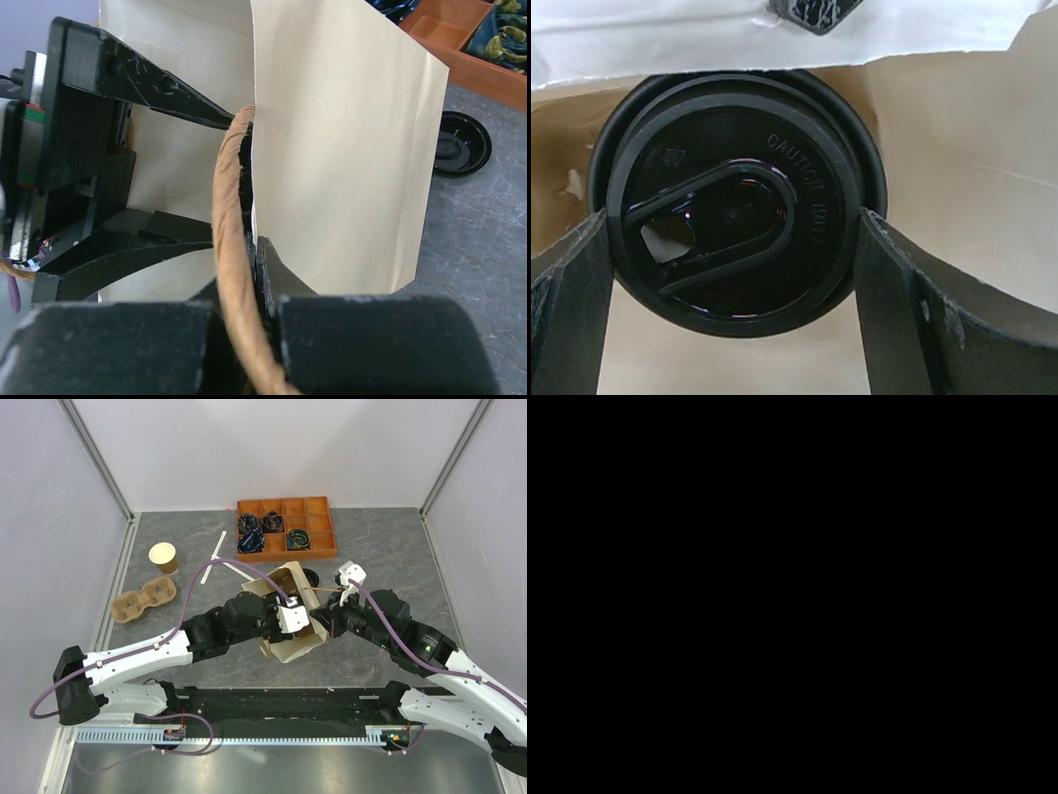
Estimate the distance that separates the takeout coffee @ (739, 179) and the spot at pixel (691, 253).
Approximately 0.026 m.
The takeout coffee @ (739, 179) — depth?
Approximately 0.140 m.
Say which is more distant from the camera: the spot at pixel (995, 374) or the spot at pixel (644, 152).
That's the spot at pixel (644, 152).
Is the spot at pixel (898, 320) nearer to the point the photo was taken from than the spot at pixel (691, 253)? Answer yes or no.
Yes
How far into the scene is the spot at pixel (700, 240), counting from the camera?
Somewhere near 0.145 m.
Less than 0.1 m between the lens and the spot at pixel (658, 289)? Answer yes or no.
No
